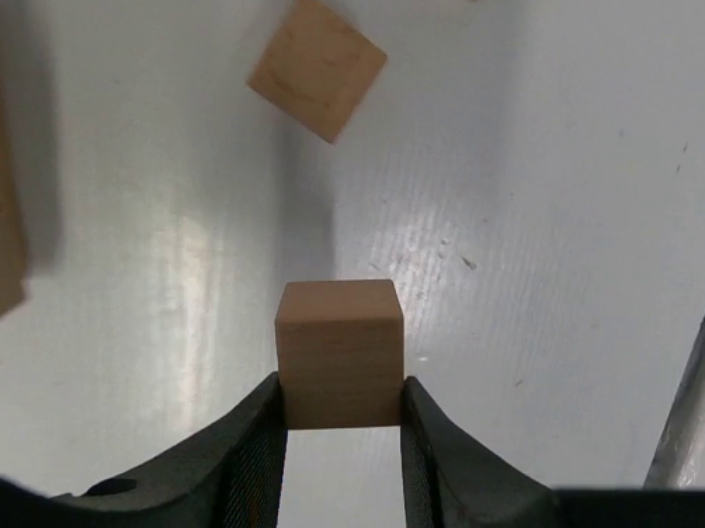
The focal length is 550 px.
How wide is the block at pixel [316, 70], for grasping purposes?
a: 5.2 centimetres
b: 2.9 centimetres
Answer: b
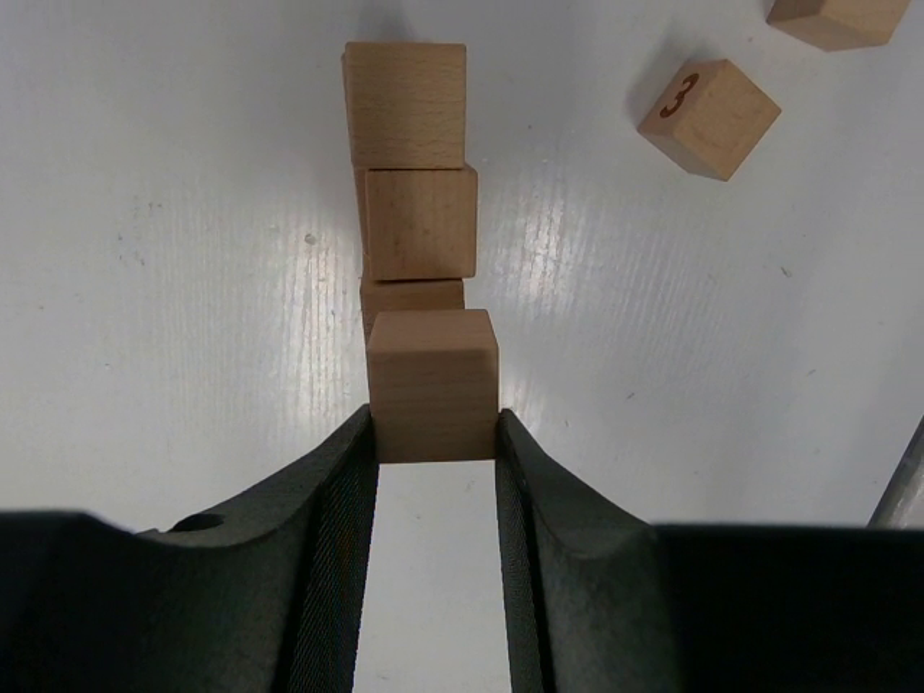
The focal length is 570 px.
How wide is the top block at pixel [406, 87], for grasping purposes?
a: 10.8 centimetres
b: 5.7 centimetres
c: 3.0 centimetres
Answer: c
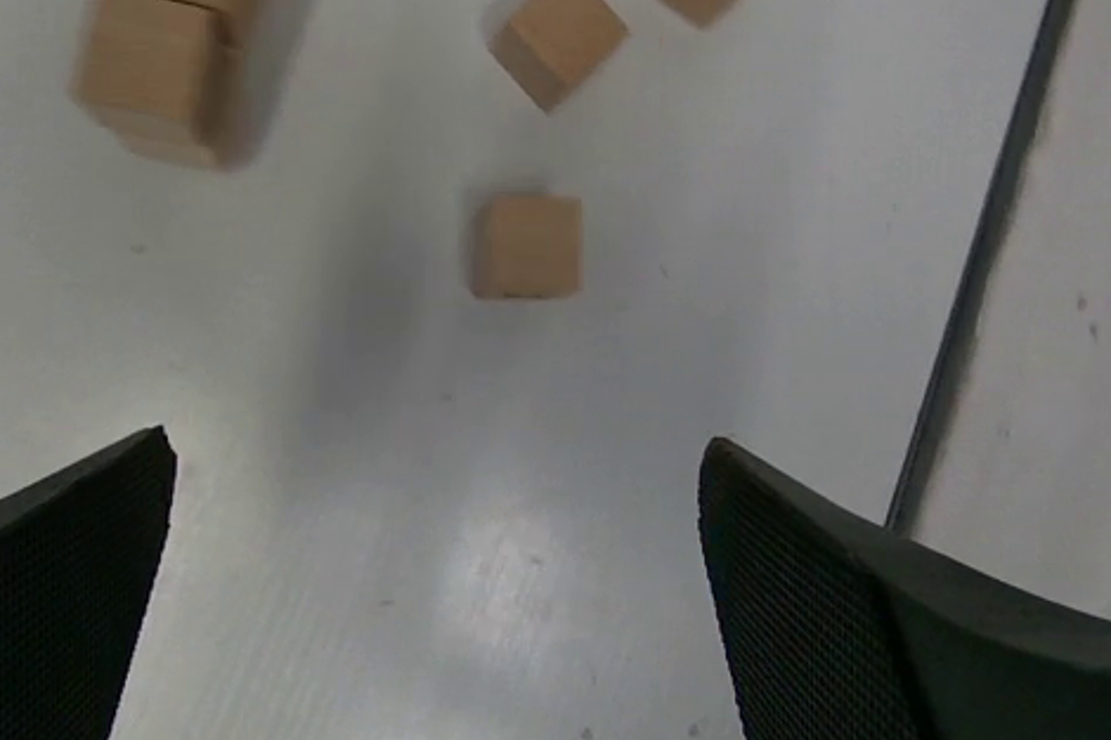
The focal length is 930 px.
How wide is the tan cube at pixel [525, 230], for grasping purposes?
a: 1.8 centimetres
b: 3.3 centimetres
Answer: b
